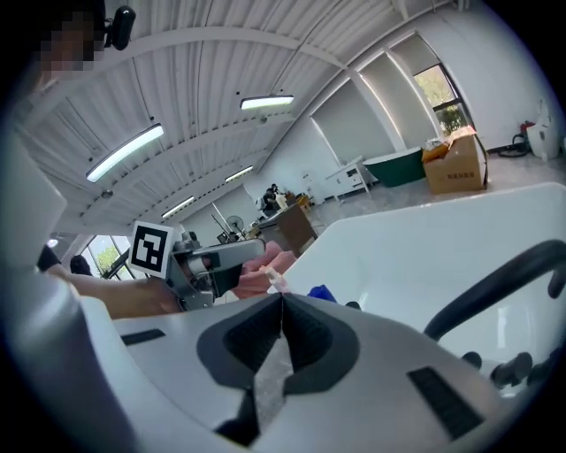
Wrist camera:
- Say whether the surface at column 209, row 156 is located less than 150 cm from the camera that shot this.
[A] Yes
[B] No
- B
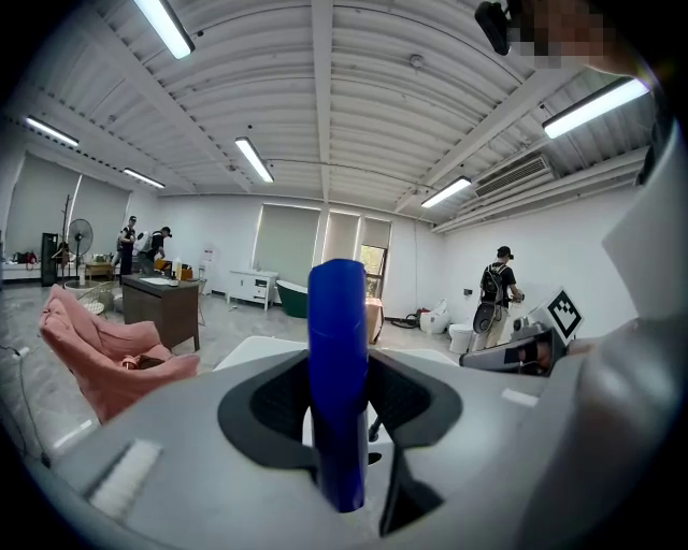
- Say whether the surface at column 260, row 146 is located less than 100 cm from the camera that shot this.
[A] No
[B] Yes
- A
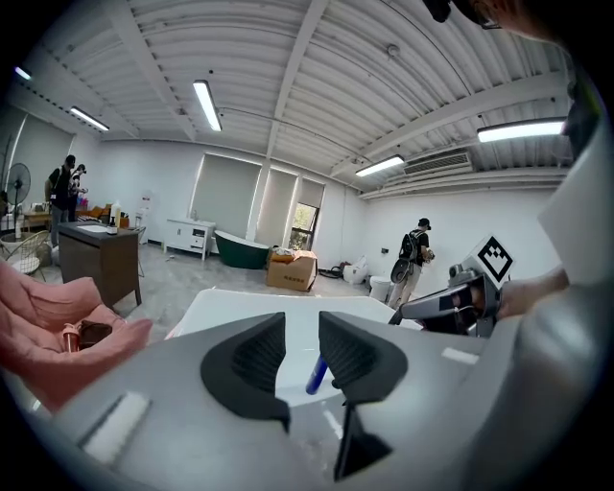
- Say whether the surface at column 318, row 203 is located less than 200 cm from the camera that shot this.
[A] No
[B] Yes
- A
